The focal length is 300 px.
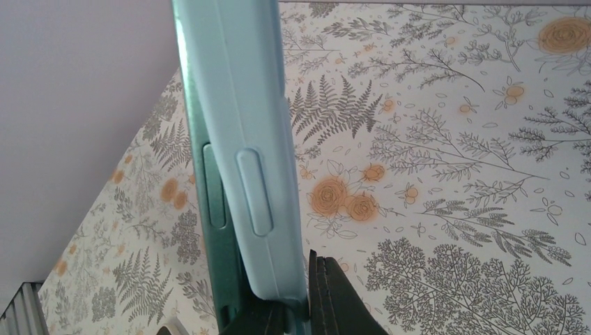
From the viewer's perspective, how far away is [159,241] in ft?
1.491

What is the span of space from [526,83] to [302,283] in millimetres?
311

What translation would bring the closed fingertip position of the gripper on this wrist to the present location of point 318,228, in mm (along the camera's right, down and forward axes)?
(21, 29, 231)

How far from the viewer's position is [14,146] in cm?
53.1

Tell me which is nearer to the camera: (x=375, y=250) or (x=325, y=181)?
(x=375, y=250)

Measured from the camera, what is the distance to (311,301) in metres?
0.069

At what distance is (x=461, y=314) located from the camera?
234 millimetres

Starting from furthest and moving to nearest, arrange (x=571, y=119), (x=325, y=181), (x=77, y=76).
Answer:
(x=77, y=76), (x=325, y=181), (x=571, y=119)

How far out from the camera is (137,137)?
0.607m

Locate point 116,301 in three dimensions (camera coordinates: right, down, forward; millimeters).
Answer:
(-278, 201, 456)

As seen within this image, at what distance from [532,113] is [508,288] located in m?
0.151

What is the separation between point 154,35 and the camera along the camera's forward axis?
2.047ft

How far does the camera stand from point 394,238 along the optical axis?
28.1 cm

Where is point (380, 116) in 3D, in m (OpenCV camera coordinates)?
(0.094, -0.060, 0.336)

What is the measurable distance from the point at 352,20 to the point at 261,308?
0.432 metres

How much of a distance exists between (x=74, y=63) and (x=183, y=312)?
0.492 metres

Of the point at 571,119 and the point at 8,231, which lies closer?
the point at 571,119

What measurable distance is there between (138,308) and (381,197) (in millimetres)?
377

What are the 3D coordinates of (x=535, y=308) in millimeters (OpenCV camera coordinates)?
(172, 99, 213)

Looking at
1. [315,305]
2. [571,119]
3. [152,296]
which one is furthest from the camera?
[152,296]

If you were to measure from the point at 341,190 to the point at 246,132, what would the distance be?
288 millimetres

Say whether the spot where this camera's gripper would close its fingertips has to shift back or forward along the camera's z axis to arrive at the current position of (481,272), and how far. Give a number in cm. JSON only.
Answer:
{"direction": "forward", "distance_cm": 14.2}

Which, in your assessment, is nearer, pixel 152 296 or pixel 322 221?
pixel 322 221

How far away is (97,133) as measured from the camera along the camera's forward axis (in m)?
0.616

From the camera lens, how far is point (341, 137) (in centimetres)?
35.4

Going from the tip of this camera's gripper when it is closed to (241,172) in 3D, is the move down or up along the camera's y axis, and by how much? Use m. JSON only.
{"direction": "up", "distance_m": 0.034}

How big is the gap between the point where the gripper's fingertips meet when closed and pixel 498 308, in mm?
210
